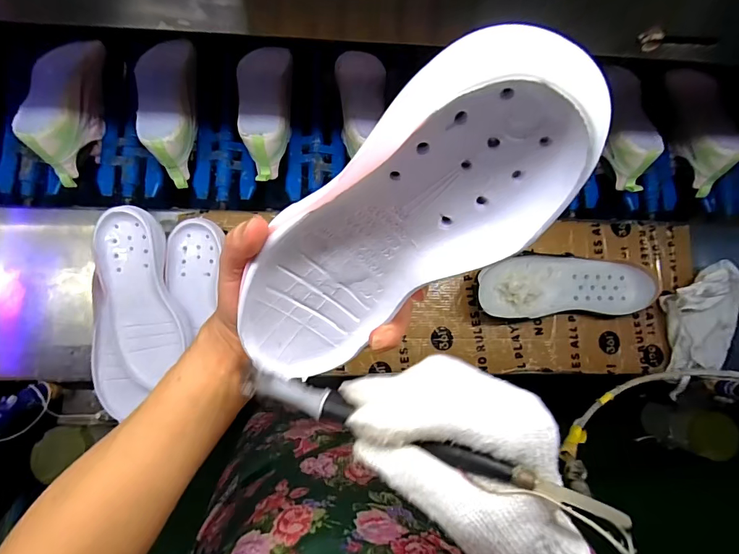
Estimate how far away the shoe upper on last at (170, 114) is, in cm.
58.4
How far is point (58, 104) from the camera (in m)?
0.53
